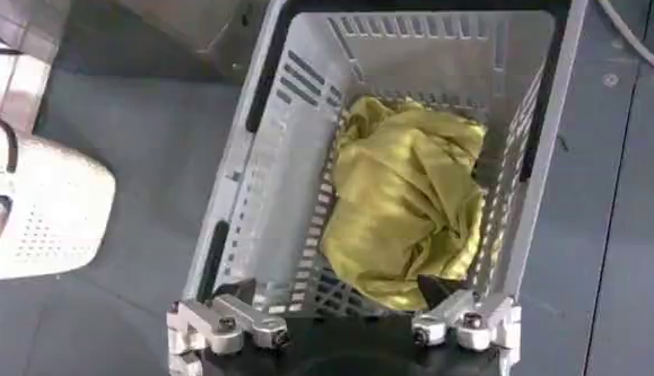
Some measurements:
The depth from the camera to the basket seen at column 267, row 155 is forty-three centimetres.
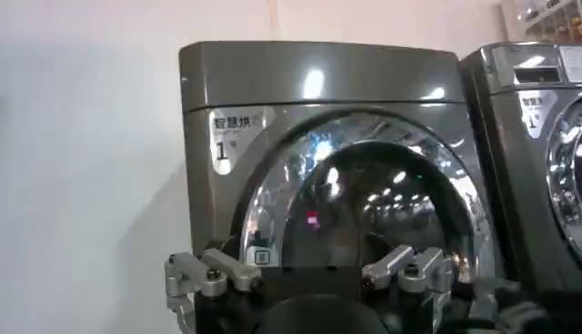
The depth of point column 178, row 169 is one hundred seventeen centimetres.
